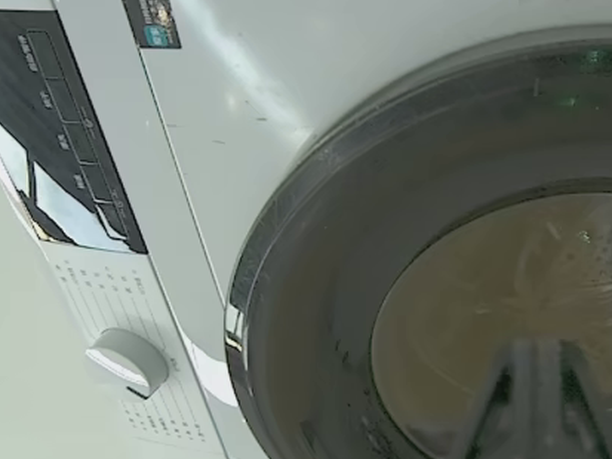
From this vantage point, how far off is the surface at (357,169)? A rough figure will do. approx. 39 cm
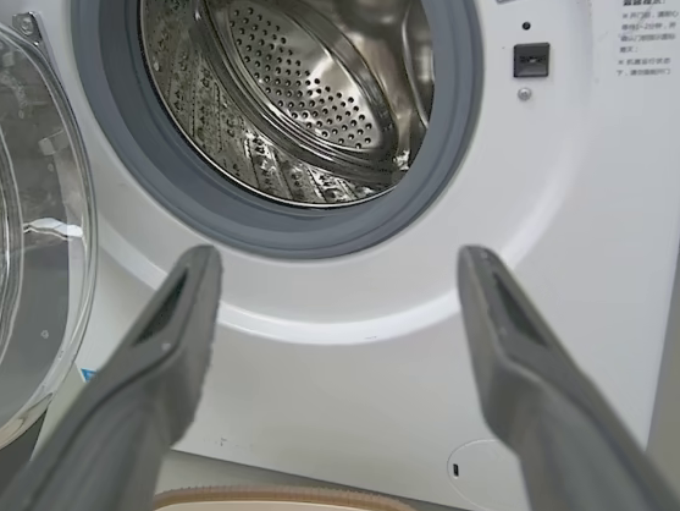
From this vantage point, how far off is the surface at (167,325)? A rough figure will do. approx. 9 cm
